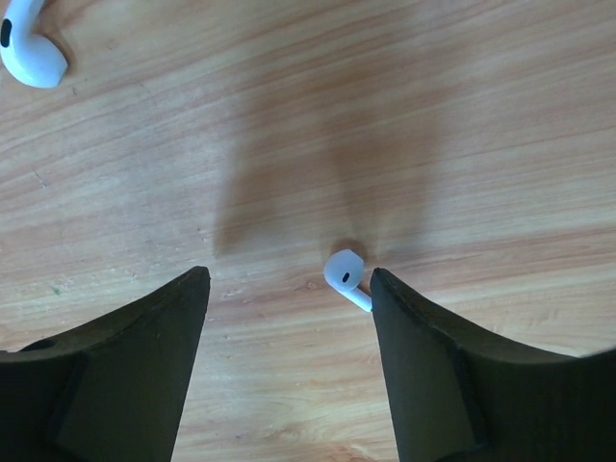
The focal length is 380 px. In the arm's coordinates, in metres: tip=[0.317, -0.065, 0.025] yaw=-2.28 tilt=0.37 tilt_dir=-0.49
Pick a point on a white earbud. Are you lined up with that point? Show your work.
White earbud: pixel (345, 274)
Spot straight below the gripper: (292, 262)
Gap right in the picture ~ 0.022 m
Gap up in the picture ~ 0.000 m
Picture right, in the arm's axes = (cos(yaw), sin(yaw)) = (cos(-2.28), sin(-2.28)) = (-0.651, -0.759)
Picture up, in the arm's axes = (-sin(yaw), cos(yaw)) = (0.759, -0.651)
Move = gap right * picture right + gap up * picture up = 0.022 * (-0.651, -0.759) + 0.000 * (0.759, -0.651) = (-0.014, -0.017) m
Target = tip + move = (0.317, -0.065) + (-0.014, -0.017) = (0.303, -0.082) m
Length of the move = sqrt((-0.014)**2 + (-0.017)**2) = 0.022 m
Lined up (within 0.02 m)? 0.022 >= 0.02, so no
